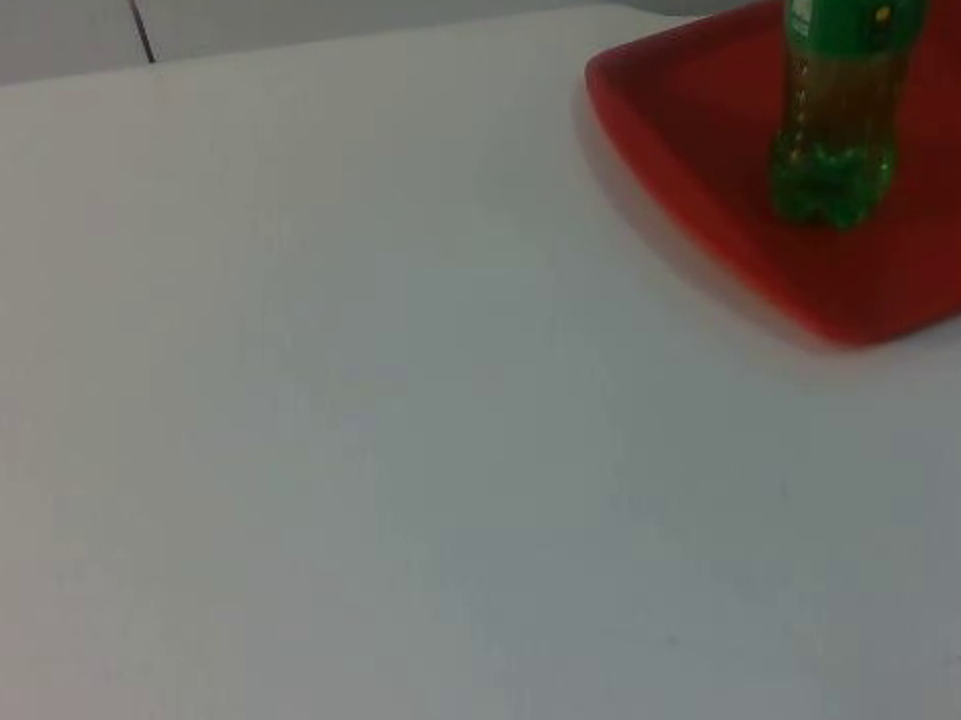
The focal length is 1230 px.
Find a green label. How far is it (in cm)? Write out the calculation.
Position in the image: (839, 17)
Edge pixels: (788, 17), (923, 17)
Size in pixels = 923 - 788 = 135 px
Physical size: about 5.7 cm
Distance = focal length * physical size / size in pixels = 1230 * 5.7 / 135 = 51.9 cm
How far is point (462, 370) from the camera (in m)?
0.56
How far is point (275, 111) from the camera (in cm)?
69.3
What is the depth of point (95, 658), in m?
0.47
